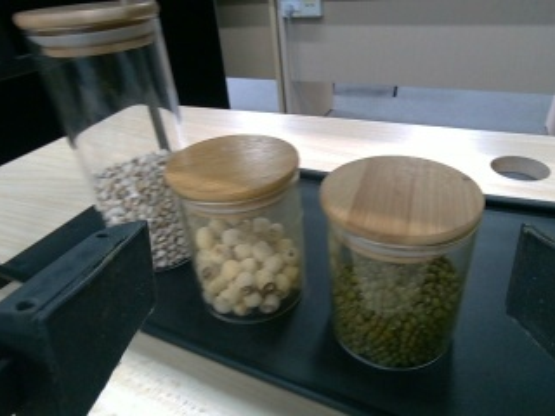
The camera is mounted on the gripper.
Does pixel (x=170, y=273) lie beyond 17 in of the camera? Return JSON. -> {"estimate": false}
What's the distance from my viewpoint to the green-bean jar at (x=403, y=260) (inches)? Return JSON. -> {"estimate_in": 6.3}
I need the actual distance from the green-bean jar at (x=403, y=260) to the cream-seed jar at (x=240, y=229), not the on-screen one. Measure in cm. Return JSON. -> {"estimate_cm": 8.3}
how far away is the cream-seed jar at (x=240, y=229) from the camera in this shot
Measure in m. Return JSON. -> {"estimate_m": 0.197}
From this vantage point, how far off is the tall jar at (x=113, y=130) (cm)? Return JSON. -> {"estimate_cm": 22.7}
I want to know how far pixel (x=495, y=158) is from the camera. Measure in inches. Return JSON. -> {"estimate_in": 15.9}
